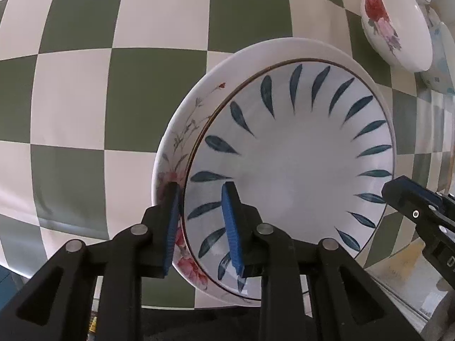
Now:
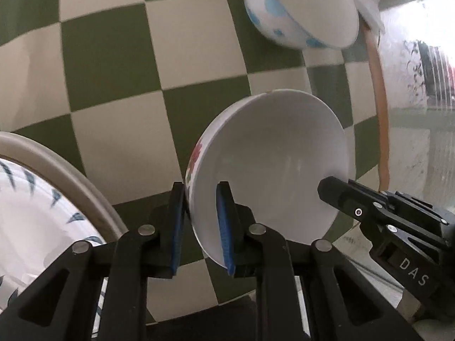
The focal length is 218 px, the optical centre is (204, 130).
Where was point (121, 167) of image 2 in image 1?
hidden
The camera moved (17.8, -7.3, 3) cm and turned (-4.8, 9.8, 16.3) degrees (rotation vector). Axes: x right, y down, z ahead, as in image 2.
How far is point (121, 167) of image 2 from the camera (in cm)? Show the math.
In image 1: hidden, so can't triangulate
Estimated depth ≈ 19.3 cm
